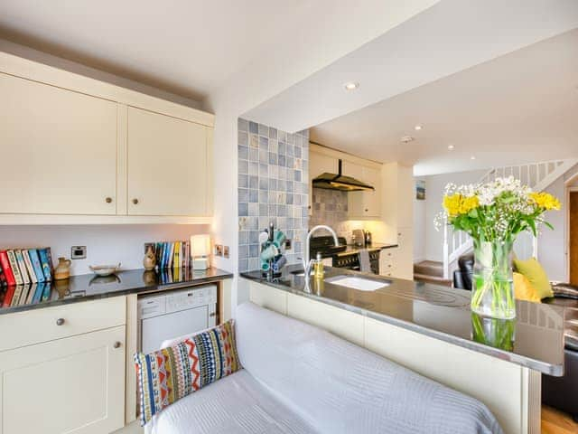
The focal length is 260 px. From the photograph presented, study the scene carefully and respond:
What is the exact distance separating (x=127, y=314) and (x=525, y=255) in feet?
23.1

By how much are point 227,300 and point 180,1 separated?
1924 mm

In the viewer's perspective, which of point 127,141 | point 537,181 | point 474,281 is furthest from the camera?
point 537,181

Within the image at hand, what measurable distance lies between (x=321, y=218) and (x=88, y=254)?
2773 mm

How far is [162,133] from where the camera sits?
2031mm

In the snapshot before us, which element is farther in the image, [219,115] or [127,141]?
[219,115]

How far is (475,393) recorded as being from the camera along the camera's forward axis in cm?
92

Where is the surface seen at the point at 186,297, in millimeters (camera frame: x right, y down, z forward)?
(-745, 587, 1921)

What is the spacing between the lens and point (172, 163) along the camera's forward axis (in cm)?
210

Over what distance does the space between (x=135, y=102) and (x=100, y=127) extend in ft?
1.00

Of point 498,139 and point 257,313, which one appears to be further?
point 498,139

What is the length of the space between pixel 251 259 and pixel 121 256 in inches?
41.7

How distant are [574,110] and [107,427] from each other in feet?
13.9

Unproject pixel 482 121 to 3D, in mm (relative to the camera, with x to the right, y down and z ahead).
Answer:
(1878, -924, 2562)

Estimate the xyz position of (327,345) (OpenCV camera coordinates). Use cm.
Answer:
(17, 57, 116)

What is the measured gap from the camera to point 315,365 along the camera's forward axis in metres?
1.13

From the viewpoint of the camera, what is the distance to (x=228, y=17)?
1457 millimetres

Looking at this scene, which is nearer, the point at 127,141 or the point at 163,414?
the point at 163,414

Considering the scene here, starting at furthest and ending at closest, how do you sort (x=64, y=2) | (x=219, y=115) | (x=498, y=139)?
(x=498, y=139) > (x=219, y=115) > (x=64, y=2)

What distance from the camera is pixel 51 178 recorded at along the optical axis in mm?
1625

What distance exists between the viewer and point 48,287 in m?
1.65

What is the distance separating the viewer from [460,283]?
9.44ft

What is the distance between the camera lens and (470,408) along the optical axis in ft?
2.53
